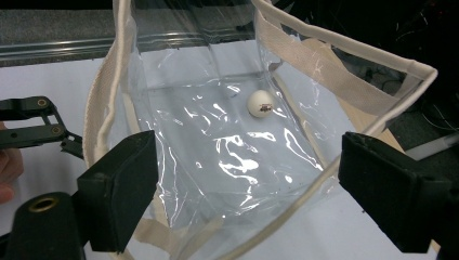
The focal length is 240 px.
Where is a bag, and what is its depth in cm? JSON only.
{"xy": [247, 165], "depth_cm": 32.0}
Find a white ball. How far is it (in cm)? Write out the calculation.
Location: (260, 101)
Edges: (251, 94), (270, 113)
Size in the image = sqrt((270 - 251)**2 + (113 - 94)**2) = 27 px
Physical size ~ 3.9 cm
Depth = focal length * physical size / size in the image = 240 * 3.9 / 27 = 34.7 cm
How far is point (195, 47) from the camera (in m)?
0.392
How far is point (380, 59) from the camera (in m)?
0.180
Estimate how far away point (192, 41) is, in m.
0.396
